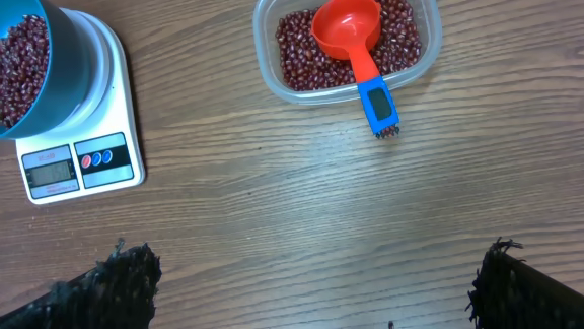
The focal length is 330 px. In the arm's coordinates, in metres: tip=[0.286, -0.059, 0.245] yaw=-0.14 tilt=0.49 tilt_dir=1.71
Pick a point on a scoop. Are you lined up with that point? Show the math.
Scoop: pixel (346, 24)
Where the gripper would land: (358, 188)
Gap right in the image ≈ -0.012 m
Gap up in the image ≈ 0.166 m
Image right, in the arm's axes = (cos(yaw), sin(yaw)) = (cos(-0.14), sin(-0.14)) = (0.990, -0.140)
Image up, in the arm's axes = (-sin(yaw), cos(yaw)) = (0.140, 0.990)
Move = gap right · image right + gap up · image up = -0.012 · (0.990, -0.140) + 0.166 · (0.140, 0.990) = (0.011, 0.166) m
Goal = tip + move = (0.286, -0.059) + (0.011, 0.166) = (0.297, 0.107) m
Distance to move = √(0.011² + 0.166²) = 0.166 m
Lined up (within 0.02 m)? 0.166 ≥ 0.02, so no
